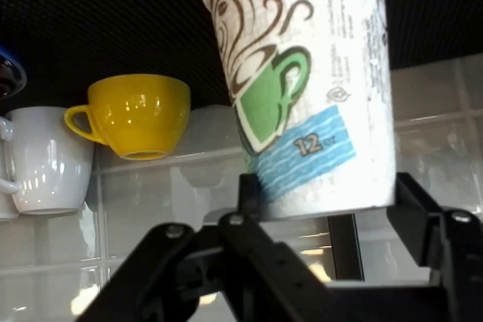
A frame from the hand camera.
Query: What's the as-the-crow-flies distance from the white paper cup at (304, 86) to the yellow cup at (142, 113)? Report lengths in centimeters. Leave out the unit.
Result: 22.5
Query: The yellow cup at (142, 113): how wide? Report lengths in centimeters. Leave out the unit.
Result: 7.5
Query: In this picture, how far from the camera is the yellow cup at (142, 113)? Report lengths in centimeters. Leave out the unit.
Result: 33.5
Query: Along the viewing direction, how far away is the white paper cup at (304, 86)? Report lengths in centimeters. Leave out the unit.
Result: 14.1
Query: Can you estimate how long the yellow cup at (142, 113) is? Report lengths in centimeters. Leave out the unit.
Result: 11.5
